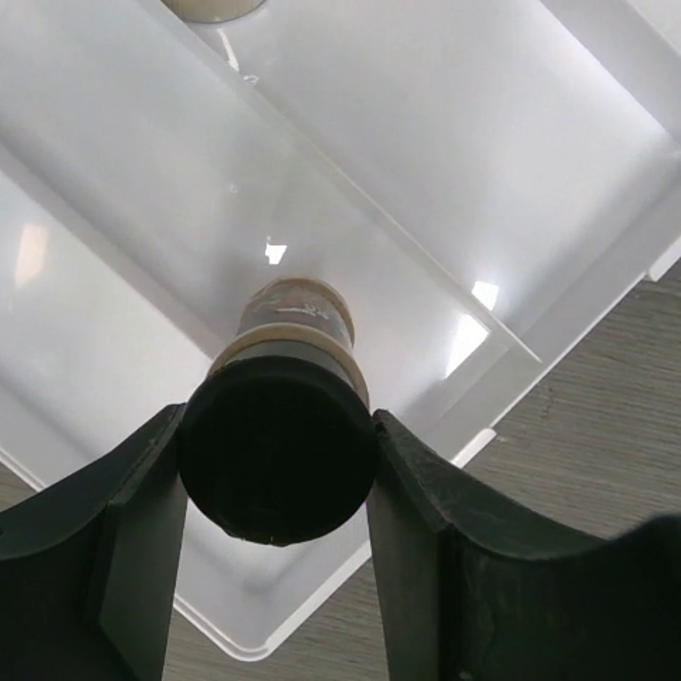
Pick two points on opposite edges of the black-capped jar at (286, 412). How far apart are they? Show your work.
Physical span ≈ 3.8 cm
Opposite edges: (180, 429), (368, 400)
Span in the image = √((368 − 180)² + (429 − 400)²) = 190 px
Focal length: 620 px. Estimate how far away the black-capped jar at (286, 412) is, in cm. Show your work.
Distance = focal length × physical span ÷ span in the image = 620 × 3.8 ÷ 190 = 12.4 cm
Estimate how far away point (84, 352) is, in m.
0.260
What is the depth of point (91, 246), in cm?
24.8
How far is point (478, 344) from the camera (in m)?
0.253
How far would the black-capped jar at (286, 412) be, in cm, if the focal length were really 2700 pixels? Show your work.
Distance = focal length × physical span ÷ span in the image = 2700 × 3.8 ÷ 190 = 54.0 cm
